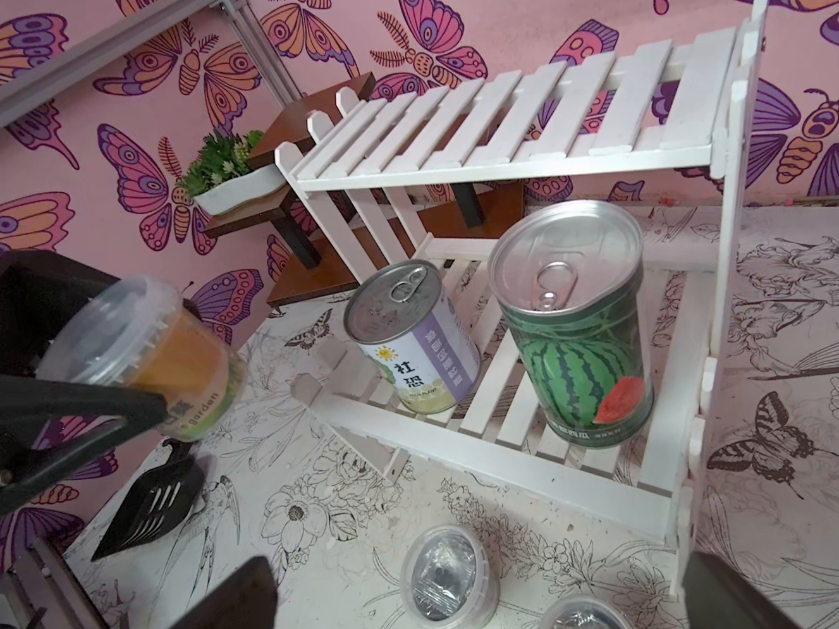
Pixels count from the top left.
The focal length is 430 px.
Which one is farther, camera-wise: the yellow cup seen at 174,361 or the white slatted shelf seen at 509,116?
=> the white slatted shelf
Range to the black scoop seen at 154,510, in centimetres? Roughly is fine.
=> about 55cm
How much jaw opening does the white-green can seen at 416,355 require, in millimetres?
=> about 64mm
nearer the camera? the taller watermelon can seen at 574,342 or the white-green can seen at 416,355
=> the taller watermelon can
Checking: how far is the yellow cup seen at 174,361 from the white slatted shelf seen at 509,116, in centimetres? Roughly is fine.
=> about 22cm
